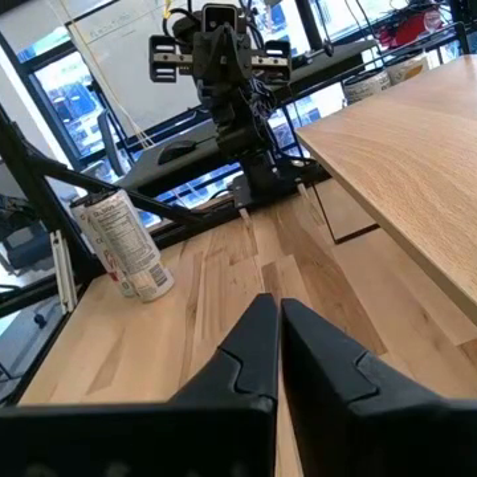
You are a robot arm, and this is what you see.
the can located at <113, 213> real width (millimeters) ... 51
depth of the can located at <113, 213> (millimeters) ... 545
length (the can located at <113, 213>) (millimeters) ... 156
